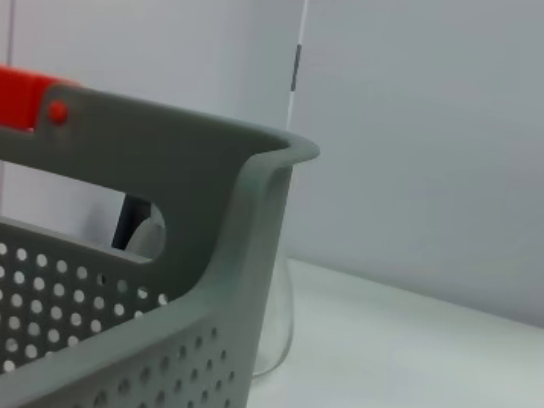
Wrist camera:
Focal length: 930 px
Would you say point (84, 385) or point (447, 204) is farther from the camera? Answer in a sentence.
Comparing point (447, 204) and point (84, 385), the more distant object is point (447, 204).
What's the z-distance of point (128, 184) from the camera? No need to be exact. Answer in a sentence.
In camera coordinates, point (128, 184) has a depth of 37 cm.
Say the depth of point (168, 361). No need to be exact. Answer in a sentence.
Point (168, 361) lies at roughly 25 cm from the camera.
